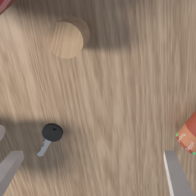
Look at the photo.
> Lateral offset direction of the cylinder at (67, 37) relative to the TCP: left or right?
Left
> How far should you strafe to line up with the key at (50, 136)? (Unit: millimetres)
78 mm to the left
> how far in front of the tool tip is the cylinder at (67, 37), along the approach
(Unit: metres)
Around 0.095 m
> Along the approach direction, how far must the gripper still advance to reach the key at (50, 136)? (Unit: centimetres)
Around 12.3 cm
